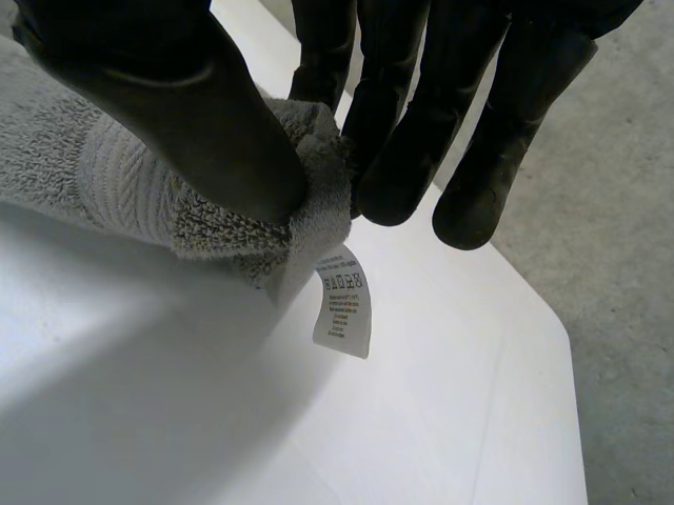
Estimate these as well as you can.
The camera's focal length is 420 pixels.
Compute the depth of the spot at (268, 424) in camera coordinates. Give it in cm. About 21.1cm from the camera.
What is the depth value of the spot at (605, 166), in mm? Depth: 575mm.
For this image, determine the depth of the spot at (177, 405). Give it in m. Roughly 0.188m from the viewpoint.
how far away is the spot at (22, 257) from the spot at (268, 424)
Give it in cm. Somewhere around 13.9cm.
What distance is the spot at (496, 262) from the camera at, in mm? Roughly 632mm from the viewpoint.
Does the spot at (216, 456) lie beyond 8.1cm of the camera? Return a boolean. true
